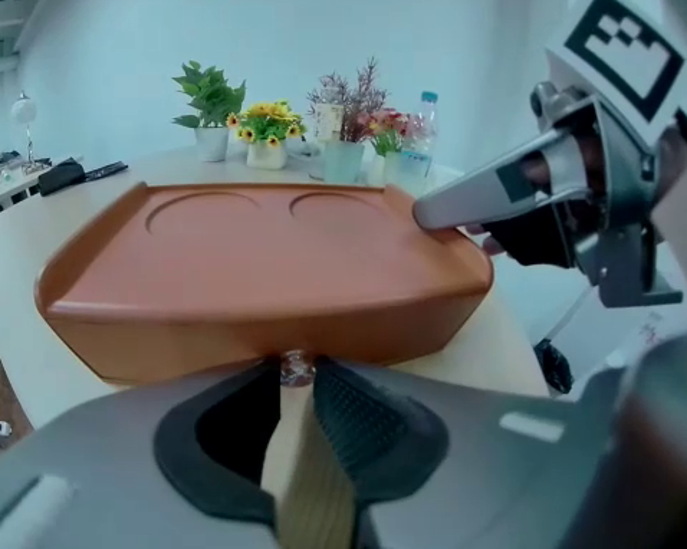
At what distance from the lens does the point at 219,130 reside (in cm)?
46.2

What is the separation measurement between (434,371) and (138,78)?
1811mm

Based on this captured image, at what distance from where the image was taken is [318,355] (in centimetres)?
11.0

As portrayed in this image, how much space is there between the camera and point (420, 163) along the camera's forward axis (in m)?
0.38

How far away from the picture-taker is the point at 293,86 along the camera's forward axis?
0.70m

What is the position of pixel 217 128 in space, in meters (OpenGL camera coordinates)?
(-0.335, 0.409, -0.457)

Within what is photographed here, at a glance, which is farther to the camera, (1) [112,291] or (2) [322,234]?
(2) [322,234]

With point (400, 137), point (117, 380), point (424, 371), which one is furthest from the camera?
point (400, 137)

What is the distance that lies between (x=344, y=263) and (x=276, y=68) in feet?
3.41

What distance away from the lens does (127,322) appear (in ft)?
0.19

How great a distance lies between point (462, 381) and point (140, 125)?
5.975ft

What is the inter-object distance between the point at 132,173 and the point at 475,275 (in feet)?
2.36

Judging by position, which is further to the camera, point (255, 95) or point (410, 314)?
point (255, 95)

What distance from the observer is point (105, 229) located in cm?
7.9

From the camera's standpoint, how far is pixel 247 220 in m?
0.12

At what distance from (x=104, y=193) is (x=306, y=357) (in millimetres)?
524

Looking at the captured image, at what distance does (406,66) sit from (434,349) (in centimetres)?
97.0

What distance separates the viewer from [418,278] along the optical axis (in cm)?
13.4

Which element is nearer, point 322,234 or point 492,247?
point 322,234

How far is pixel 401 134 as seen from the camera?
1.362ft

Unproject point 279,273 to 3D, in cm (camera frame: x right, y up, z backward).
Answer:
(-3.1, 0.0, -10.1)

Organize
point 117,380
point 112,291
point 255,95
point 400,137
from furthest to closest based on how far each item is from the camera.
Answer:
point 255,95
point 400,137
point 117,380
point 112,291

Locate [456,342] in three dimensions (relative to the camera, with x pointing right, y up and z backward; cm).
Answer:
(9.9, -5.9, -18.3)
